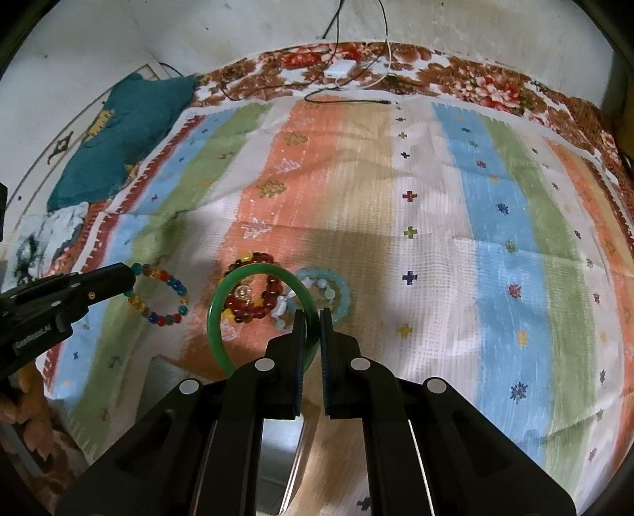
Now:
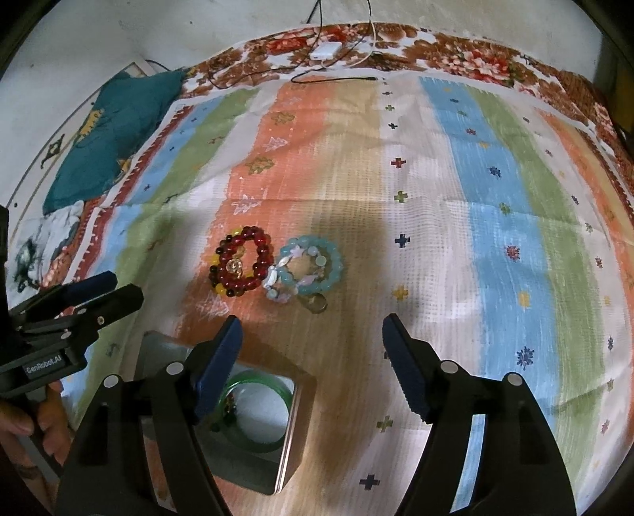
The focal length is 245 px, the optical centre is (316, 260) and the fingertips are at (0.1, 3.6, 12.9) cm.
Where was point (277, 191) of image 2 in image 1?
[288, 218]
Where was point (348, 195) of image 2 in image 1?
[358, 227]
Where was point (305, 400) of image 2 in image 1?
[311, 432]
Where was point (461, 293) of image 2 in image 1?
[462, 332]
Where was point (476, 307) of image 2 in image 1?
[476, 345]
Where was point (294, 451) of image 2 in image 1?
[298, 475]
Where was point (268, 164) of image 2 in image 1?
[280, 188]
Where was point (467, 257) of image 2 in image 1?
[471, 297]
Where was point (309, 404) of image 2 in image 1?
[312, 432]
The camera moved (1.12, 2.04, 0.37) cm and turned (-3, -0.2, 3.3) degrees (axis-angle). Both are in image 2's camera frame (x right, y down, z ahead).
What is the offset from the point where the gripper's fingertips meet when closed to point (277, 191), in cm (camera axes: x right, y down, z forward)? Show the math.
Same point in image 1: (288, 218)
Lens distortion: too large to triangulate
Estimated depth: about 30.2 cm
Right of the camera: about -4.9 cm
Down from the camera: about -8.7 cm
From the fingertips = (right, down, depth) - fingertips = (-4.9, -8.7, 30.2) - (0.1, 3.6, 12.9) = (-5.0, -12.3, 17.3) cm
Would closing now pinch that exact spot? no
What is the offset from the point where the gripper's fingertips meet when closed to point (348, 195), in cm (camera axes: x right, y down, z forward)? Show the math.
Same point in image 1: (358, 227)
Lens distortion: too large to triangulate
Estimated depth: about 28.0 cm
Right of the camera: about 3.8 cm
Down from the camera: about -7.7 cm
From the fingertips = (right, down, depth) - fingertips = (3.8, -7.7, 28.0) - (0.1, 3.6, 12.9) = (3.7, -11.3, 15.1) cm
Would closing now pinch that exact spot? no
